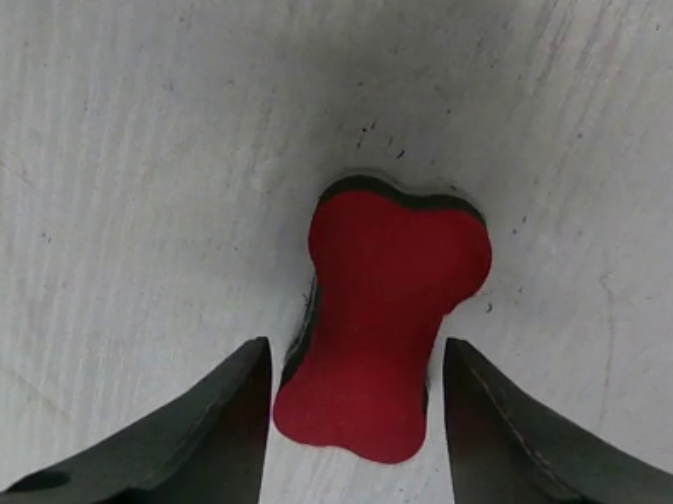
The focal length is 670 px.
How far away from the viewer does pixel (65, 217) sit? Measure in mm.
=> 169 millimetres
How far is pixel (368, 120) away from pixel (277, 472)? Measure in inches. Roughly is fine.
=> 4 inches
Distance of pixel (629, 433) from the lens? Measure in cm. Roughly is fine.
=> 18 centimetres
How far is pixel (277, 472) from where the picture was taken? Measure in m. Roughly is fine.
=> 0.20 metres
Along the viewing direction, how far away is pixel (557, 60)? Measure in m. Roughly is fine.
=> 0.14 metres
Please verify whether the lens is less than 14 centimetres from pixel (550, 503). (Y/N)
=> Y
